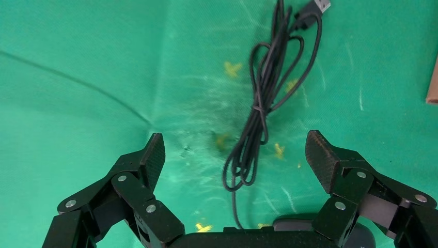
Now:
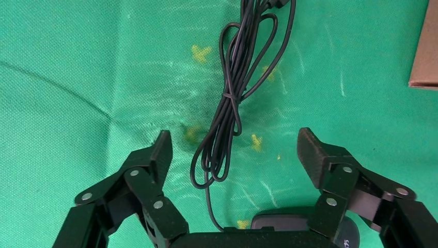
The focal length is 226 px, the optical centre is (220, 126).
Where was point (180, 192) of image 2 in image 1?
[207, 194]
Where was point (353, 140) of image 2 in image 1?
[370, 152]
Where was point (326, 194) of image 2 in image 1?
on the gripper
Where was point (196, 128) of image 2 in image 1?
[225, 136]
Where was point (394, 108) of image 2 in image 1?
[411, 123]
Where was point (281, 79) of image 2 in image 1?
[304, 93]
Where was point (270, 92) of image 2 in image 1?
[293, 105]
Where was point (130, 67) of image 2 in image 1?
[170, 80]
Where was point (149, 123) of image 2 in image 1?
[183, 130]
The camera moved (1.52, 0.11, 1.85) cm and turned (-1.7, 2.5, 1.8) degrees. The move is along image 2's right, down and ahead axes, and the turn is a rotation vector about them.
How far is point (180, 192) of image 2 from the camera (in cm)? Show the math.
In image 1: (207, 194)
Lens distortion: small
With the camera's turn undone = (207, 194) rotated by (1.7, -2.5, -1.8) degrees = (199, 187)
Parallax in x = 199 - 180 = 19 px
Pixels from centre = 199 - 220 = -21 px
Depth = (focal length · move right - pixels from centre · move ahead) / parallax = (226 · 1.52 - (-21) · 1.85) / 19 = (343.52 - (-38.85)) / 19 = 382.37 / 19 = 20.1 cm
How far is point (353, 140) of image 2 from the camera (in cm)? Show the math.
In image 1: (370, 152)
Lens distortion: small
With the camera's turn undone = (370, 152) rotated by (1.7, -2.5, -1.8) degrees = (356, 140)
Parallax in x = 356 - 353 = 3 px, too small to triangulate
Estimated depth ≈ 21.1 cm
